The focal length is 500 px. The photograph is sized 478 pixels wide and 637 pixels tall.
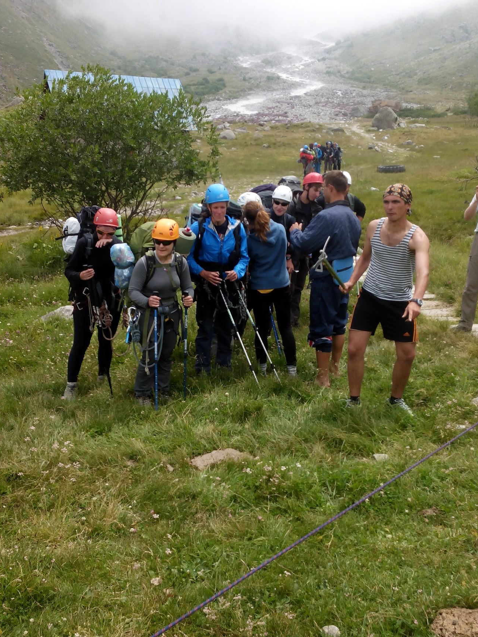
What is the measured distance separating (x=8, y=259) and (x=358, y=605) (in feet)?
43.9

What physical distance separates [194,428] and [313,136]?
2106 inches

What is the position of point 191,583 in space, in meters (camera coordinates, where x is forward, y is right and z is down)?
(3.35, -0.32, 1.75)

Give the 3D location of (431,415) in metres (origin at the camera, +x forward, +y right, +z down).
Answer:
(5.37, 2.07, 1.04)

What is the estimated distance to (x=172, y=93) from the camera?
44.2 metres

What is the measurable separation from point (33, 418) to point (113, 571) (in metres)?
2.80

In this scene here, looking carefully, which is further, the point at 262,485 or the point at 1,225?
the point at 1,225

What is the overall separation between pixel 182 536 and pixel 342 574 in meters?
1.21

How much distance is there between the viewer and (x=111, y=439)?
17.2 feet

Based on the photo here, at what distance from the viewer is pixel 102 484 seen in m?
4.43

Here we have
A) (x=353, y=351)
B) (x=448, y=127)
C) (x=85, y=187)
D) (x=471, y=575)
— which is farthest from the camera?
(x=448, y=127)

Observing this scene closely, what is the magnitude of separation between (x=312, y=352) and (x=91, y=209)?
3729 mm

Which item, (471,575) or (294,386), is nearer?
(471,575)

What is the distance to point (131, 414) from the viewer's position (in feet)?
19.0

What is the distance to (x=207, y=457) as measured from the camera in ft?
16.1

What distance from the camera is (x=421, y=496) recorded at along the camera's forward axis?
397 cm

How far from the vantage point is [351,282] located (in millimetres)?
5504

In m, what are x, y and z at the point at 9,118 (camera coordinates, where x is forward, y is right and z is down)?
(12.62, -5.69, -4.98)

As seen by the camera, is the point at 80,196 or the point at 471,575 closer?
the point at 471,575

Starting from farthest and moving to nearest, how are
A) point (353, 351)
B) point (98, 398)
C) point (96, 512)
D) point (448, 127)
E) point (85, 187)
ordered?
point (448, 127)
point (85, 187)
point (98, 398)
point (353, 351)
point (96, 512)

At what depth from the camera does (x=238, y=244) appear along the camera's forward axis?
6228 millimetres

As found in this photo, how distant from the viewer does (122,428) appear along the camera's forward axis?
547 cm

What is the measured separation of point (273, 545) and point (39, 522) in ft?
5.87
